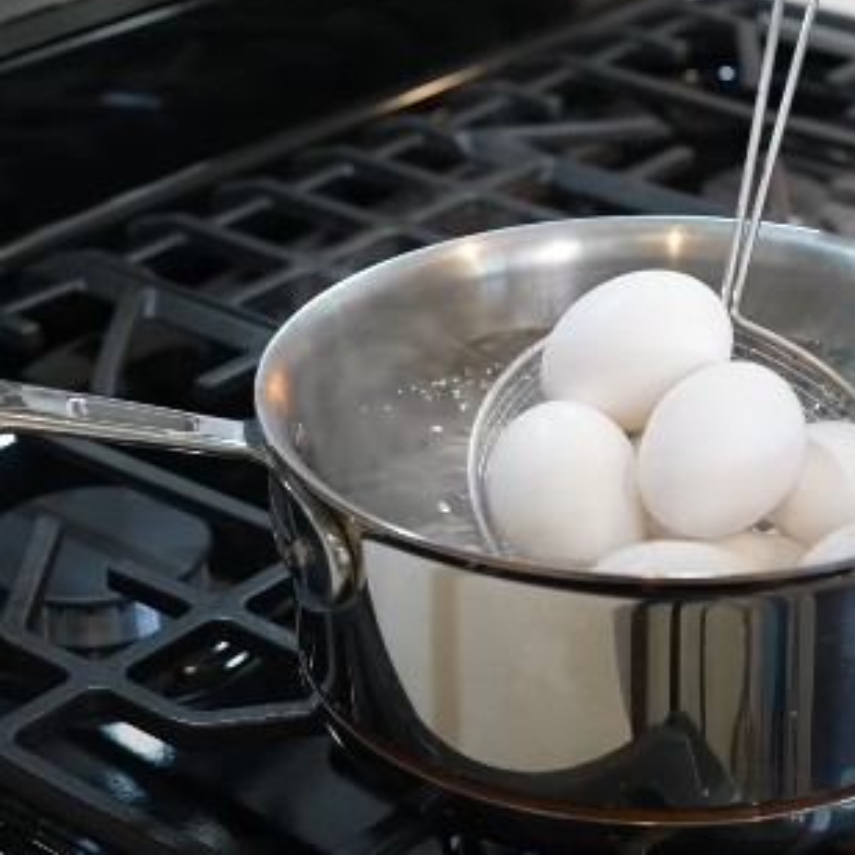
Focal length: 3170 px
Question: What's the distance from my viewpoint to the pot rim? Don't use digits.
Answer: Seventy-nine centimetres.

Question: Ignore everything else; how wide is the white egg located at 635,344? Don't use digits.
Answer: Four centimetres.

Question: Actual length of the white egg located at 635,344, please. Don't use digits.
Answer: Six centimetres.

